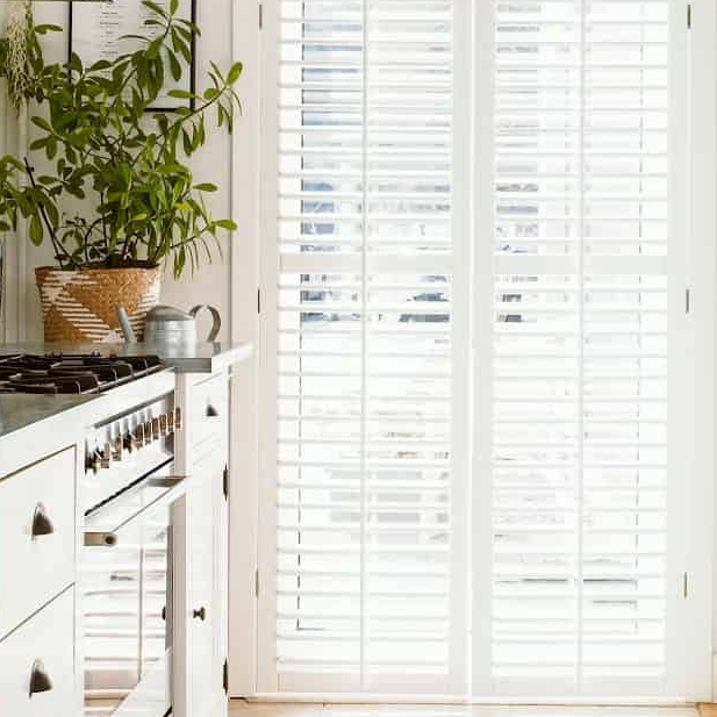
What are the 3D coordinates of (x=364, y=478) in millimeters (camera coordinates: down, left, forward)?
(302, -14, 4036)

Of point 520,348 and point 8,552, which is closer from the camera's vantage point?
point 8,552

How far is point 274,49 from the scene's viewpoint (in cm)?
399

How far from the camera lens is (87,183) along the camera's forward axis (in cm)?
404

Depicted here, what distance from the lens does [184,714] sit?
9.90 ft

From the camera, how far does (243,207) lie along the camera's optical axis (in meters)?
4.00

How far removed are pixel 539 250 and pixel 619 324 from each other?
0.27 m

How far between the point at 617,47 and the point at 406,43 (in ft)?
1.75

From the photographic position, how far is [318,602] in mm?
4025

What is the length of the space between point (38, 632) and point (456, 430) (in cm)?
215

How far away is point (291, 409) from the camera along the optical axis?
4.04m

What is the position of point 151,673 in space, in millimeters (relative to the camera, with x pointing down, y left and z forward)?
(550, 363, 2782)

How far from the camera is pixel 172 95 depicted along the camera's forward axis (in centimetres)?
395

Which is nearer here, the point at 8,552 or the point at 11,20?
the point at 8,552

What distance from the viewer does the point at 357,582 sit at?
403 cm

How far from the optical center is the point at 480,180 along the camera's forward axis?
4.02 metres

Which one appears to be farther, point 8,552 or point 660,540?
point 660,540

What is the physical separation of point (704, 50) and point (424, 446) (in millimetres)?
1219

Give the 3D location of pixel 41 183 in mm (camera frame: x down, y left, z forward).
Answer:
(-425, 769, 3784)

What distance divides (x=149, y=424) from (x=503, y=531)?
1.54m

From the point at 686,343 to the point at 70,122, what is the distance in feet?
5.33
